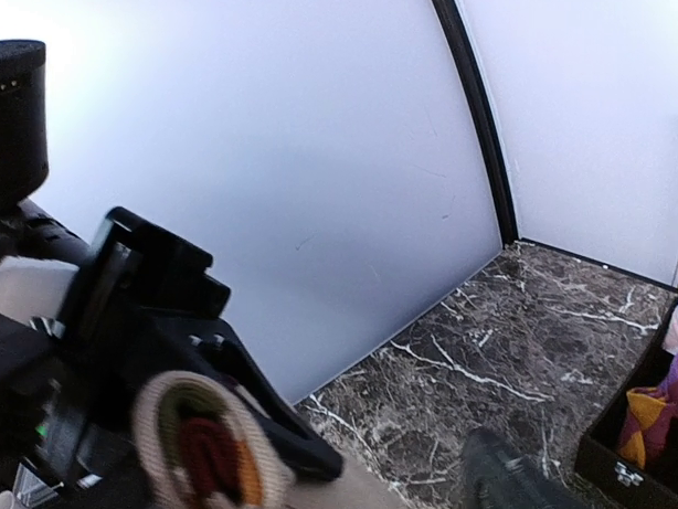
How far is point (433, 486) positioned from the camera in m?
0.38

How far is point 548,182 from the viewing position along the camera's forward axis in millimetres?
622

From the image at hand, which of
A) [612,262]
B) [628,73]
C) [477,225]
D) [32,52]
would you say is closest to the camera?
[32,52]

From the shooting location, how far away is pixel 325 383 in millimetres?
662

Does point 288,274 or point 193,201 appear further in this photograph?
point 288,274

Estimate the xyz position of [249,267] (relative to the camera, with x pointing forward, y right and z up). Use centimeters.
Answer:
(54.8, -13.3, -1.9)

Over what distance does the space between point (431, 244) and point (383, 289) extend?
0.12m

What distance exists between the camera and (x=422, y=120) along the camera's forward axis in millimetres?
624

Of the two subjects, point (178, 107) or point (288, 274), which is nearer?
point (178, 107)

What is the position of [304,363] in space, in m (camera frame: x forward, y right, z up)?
(0.629, -0.059, -0.187)

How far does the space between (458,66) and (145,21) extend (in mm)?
536

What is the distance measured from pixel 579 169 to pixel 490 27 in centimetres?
28.4

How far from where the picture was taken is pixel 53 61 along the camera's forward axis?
0.35 metres

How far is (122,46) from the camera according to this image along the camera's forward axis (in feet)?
1.29

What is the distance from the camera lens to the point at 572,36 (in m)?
0.42

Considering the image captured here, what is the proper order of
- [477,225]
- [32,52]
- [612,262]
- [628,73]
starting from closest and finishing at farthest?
[32,52] < [628,73] < [612,262] < [477,225]

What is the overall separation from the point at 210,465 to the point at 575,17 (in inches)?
24.57

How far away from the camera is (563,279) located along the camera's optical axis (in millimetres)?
578

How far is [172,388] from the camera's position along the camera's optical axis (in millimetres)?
85

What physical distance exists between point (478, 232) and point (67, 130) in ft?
2.42

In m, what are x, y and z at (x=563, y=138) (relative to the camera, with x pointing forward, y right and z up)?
(0.541, 0.379, 0.195)

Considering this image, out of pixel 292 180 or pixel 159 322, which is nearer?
pixel 159 322

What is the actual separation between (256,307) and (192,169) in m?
0.23
